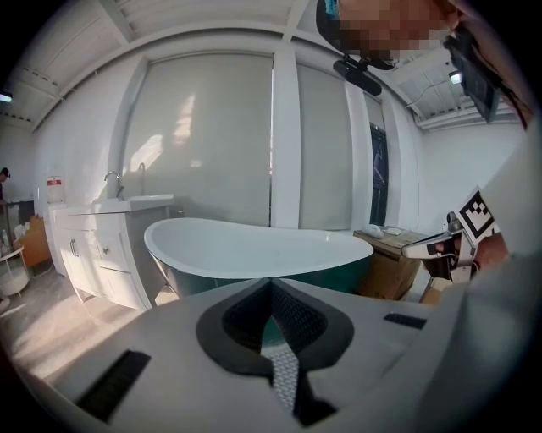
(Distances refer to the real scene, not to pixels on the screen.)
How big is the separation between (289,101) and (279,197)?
3.042ft

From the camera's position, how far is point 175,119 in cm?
85.9

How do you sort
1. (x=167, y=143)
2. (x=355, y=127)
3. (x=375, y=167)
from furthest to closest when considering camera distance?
(x=375, y=167) → (x=355, y=127) → (x=167, y=143)

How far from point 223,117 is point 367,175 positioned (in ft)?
5.159

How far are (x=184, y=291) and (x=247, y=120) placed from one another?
4.335ft

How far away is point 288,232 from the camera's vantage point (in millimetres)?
1026

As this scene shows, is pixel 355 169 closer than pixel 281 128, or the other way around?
pixel 281 128

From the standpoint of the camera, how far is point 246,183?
3.653ft

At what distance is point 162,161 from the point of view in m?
0.898

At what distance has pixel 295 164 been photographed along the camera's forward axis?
1.043 metres

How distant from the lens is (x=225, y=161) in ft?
3.419

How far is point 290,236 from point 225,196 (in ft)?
2.126

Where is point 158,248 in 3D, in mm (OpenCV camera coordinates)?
(-367, 105, 339)

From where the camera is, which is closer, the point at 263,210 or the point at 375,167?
the point at 263,210

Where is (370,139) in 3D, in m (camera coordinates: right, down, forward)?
(1.151, -0.882, 1.127)

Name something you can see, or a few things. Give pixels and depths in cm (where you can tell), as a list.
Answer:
- sink (135, 203)
- mat (286, 375)
- tub (253, 249): 91.7 cm

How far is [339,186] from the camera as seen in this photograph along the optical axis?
1.320m

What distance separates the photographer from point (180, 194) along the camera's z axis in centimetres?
99.0
